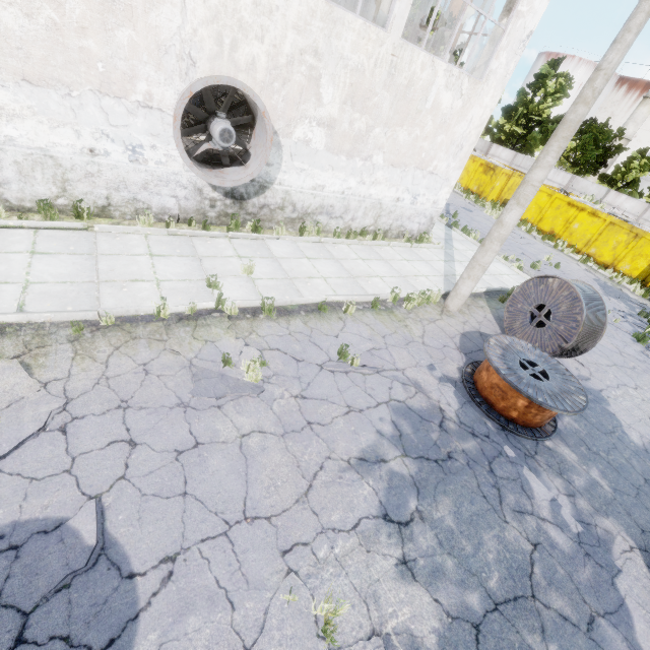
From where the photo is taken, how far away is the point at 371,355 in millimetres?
6758

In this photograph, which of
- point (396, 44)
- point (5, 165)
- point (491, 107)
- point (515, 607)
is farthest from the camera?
point (491, 107)

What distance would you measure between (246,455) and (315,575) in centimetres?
159

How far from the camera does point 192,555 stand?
337 cm

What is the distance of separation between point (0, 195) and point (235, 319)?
5.58m

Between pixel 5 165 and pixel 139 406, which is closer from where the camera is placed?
pixel 139 406

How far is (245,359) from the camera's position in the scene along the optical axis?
5.65 m

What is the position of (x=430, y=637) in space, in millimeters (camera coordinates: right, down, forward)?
(1105, 3283, 3416)

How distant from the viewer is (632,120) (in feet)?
146

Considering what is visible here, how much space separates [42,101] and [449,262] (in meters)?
12.2

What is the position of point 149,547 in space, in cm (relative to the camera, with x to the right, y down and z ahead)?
(-179, 227, 331)

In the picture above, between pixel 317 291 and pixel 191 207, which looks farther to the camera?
pixel 191 207

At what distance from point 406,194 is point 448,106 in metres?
2.81

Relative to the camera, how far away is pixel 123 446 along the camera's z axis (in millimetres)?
3988

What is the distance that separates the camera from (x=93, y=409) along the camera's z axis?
166 inches

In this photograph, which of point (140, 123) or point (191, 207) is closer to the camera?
point (140, 123)

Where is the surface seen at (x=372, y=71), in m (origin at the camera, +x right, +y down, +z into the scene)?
(1.23, -6.62, 8.48)

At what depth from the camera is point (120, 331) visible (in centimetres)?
534

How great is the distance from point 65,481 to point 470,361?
758 cm

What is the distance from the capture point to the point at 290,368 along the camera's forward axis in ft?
19.1

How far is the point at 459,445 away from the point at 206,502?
4.10m

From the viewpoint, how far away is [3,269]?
5641 mm

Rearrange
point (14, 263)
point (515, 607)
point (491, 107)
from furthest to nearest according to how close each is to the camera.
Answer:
point (491, 107) → point (14, 263) → point (515, 607)
